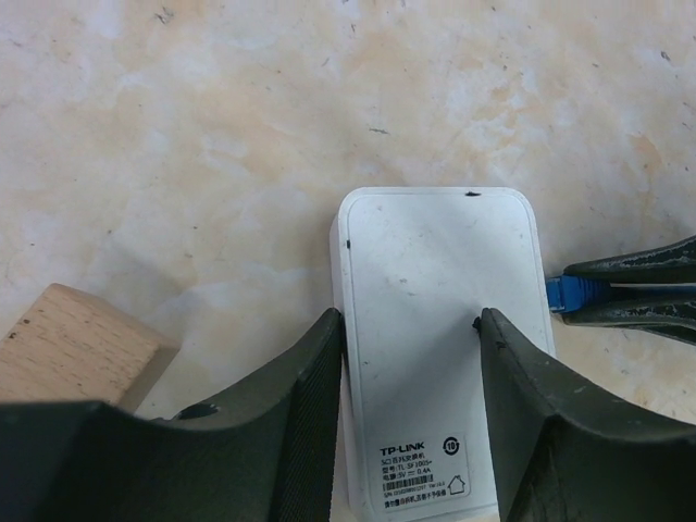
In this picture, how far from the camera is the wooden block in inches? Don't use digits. four inches
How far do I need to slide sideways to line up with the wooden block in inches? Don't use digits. three inches left
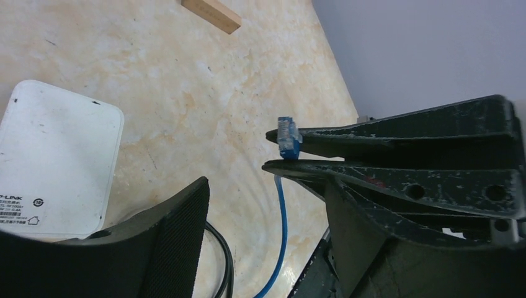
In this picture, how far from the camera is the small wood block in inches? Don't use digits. thirteen inches
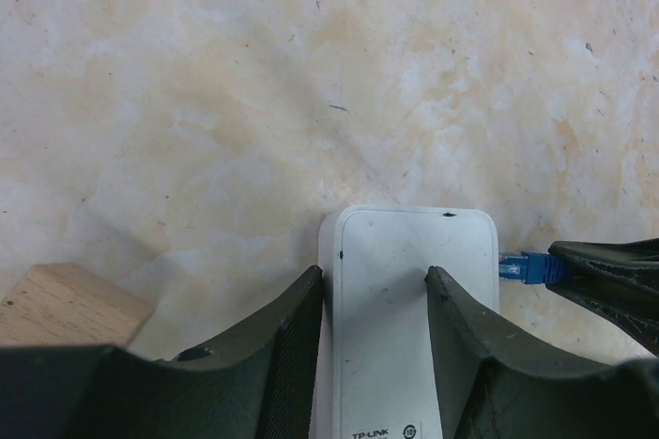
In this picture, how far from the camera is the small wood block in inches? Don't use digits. four inches
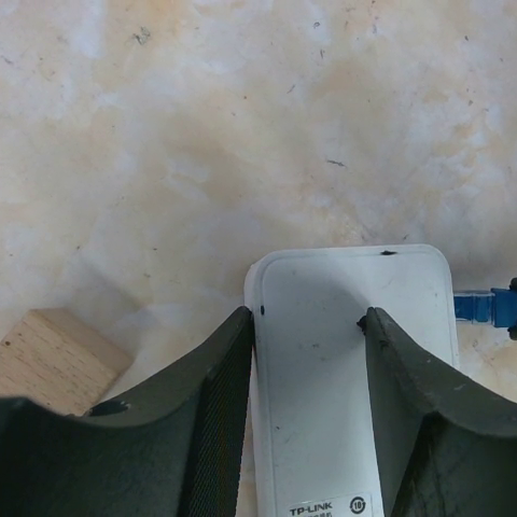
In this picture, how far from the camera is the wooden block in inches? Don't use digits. five inches
